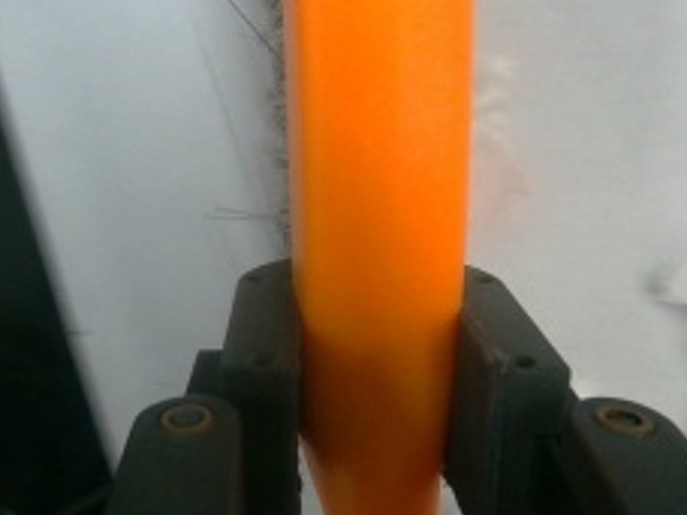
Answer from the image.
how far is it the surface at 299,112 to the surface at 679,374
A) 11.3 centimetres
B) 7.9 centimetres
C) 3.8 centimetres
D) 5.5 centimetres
A)
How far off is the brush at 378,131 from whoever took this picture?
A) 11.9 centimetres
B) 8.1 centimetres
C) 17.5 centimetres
B)
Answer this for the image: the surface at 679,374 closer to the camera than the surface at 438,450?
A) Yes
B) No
B)
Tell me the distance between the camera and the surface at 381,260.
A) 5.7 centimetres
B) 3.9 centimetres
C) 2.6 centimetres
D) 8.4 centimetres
D)
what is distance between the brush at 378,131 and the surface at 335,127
0.5 centimetres
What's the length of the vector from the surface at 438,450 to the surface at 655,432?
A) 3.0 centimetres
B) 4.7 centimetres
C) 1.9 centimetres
A)
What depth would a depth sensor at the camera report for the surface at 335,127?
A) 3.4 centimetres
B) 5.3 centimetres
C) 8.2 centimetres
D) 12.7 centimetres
C)
